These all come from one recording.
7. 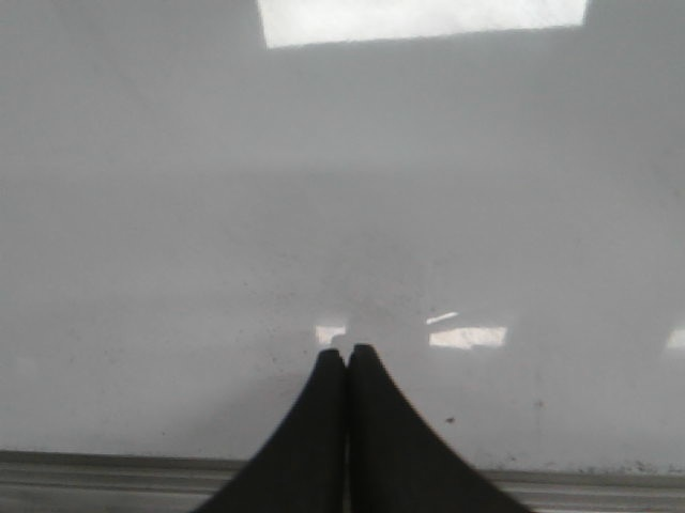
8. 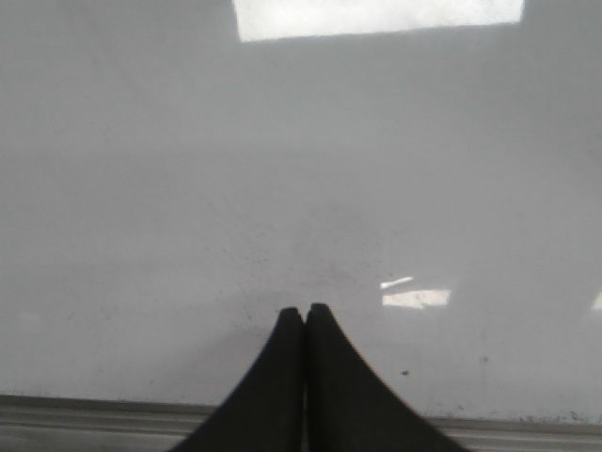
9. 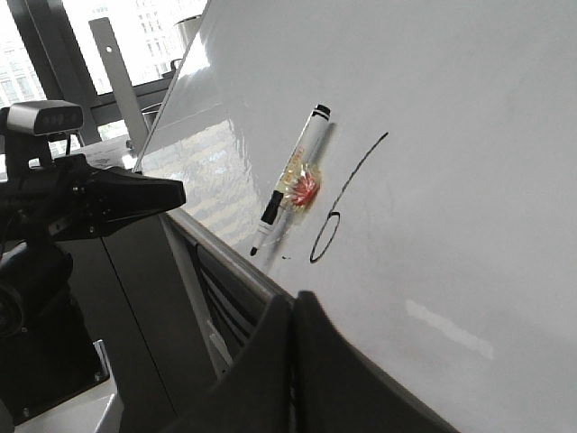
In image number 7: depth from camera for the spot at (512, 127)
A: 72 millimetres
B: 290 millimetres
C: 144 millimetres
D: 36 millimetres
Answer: C
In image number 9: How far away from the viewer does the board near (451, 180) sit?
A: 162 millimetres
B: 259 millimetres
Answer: B
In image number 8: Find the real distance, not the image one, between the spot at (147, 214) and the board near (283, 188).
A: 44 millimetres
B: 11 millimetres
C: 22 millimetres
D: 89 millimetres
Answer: A
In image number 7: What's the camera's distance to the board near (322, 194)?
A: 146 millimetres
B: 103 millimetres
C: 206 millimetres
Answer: A
